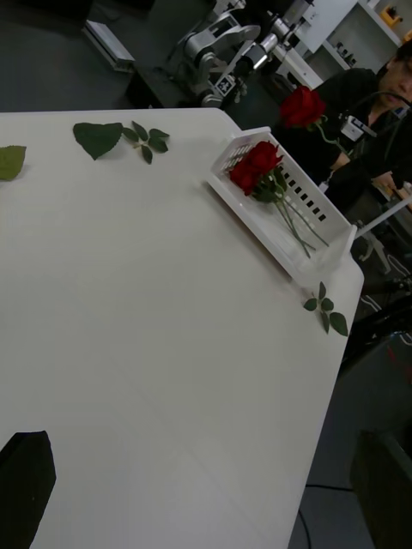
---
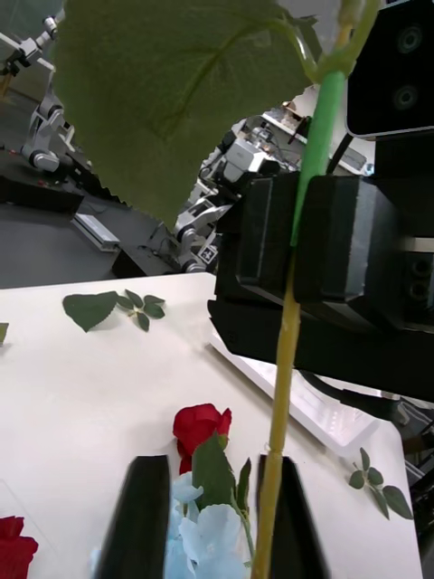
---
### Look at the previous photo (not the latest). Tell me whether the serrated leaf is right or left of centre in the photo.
left

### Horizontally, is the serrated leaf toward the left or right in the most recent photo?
left

